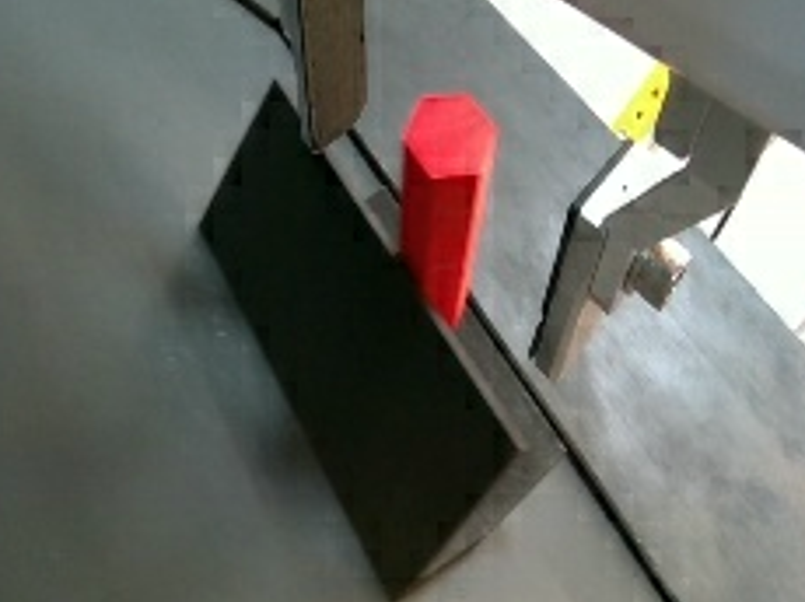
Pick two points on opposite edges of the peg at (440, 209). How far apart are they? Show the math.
Real size ≈ 2.1 cm
Endpoints: (399, 208), (483, 212)
Size in the image = sqrt((483 - 399)^2 + (212 - 208)^2) = 84 px
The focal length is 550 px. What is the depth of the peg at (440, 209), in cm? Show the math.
Depth = focal length * real size / size in the image = 550 * 2.1 / 84 = 13.8 cm
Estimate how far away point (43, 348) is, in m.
0.116
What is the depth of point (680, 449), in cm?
35.3
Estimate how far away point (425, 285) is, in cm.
15.3
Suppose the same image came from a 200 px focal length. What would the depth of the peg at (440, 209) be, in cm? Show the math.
Depth = focal length * real size / size in the image = 200 * 2.1 / 84 = 5.0 cm
